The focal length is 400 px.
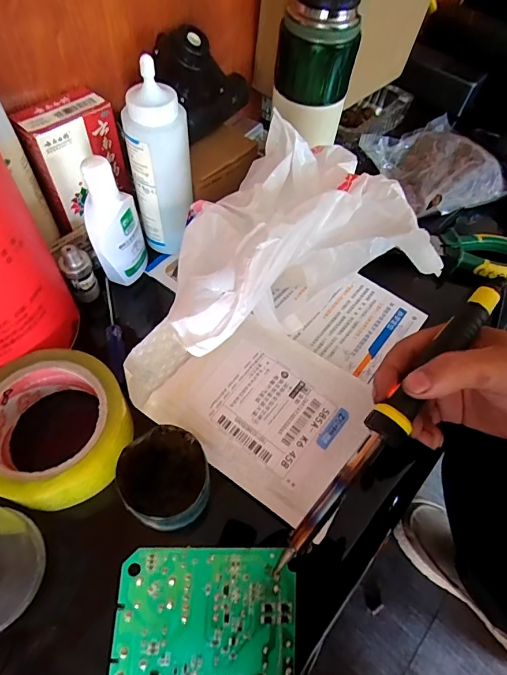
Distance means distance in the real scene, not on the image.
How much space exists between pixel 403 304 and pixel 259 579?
0.914 feet

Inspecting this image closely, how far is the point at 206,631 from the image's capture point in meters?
0.225

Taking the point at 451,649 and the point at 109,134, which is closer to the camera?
the point at 109,134

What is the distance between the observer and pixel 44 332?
0.307 metres

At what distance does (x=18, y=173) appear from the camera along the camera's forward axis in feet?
1.029

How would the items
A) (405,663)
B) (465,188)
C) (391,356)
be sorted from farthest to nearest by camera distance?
(405,663), (465,188), (391,356)

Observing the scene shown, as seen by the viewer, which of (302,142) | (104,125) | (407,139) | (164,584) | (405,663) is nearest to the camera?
(164,584)

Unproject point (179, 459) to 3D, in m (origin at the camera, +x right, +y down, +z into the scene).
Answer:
(-0.053, 0.088, 0.288)

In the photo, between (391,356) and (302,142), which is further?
(302,142)

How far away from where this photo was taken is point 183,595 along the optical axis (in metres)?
0.227

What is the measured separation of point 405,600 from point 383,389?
1.756 ft

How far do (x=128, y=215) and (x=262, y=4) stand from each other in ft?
0.969

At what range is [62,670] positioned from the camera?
349mm

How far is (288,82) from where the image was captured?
340 millimetres

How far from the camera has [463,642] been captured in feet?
1.943

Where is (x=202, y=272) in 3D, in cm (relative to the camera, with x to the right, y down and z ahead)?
(-3.8, -4.9, 30.2)

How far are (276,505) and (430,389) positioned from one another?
13.6 centimetres

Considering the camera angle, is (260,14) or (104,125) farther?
(260,14)

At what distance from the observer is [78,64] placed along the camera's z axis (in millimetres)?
338

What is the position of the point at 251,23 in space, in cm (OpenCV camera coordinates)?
(-0.2, -35.2, 44.9)

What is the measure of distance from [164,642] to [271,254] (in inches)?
8.74

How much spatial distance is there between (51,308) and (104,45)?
23.6cm

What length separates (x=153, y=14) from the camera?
0.361 meters
